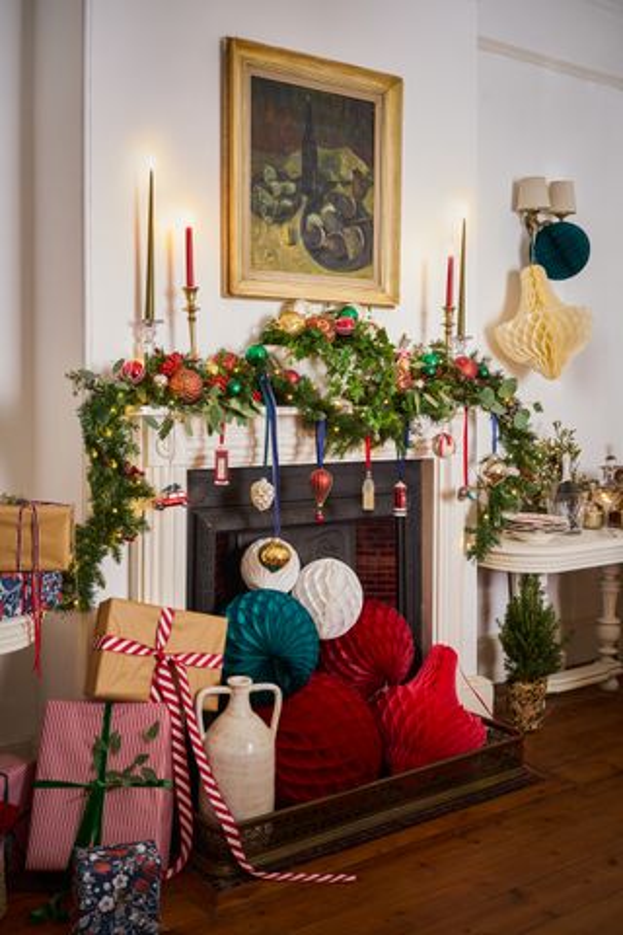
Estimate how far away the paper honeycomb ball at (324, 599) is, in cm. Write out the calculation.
Edge pixels: (308, 563), (350, 630)
Physical size ≈ 26.7 cm
Size in pixels = √((350 − 308)² + (630 − 563)²) = 79 px
Focal length ≈ 970 px
Distance from the camera = focal length × physical size / size in pixels = 970 × 26.7 / 79 = 327.8 cm
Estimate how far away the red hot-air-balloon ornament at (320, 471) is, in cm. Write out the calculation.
Edge pixels: (322, 419), (321, 521)
Physical size ≈ 34.8 cm
Size in pixels = √((322 − 321)² + (521 − 419)²) = 102 px
Distance from the camera = focal length × physical size / size in pixels = 970 × 34.8 / 102 = 330.9 cm
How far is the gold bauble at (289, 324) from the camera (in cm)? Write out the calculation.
Edge pixels: (276, 323), (305, 323)
Physical size ≈ 9.7 cm
Size in pixels = 305 − 276 = 29 px
Distance from the camera = focal length × physical size / size in pixels = 970 × 9.7 / 29 = 324.4 cm
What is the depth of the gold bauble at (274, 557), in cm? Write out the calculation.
Edge pixels: (286, 543), (263, 566)
Physical size ≈ 10.7 cm
Size in pixels = √((286 − 263)² + (566 − 543)²) = 33 px
Distance from the camera = focal length × physical size / size in pixels = 970 × 10.7 / 33 = 314.5 cm
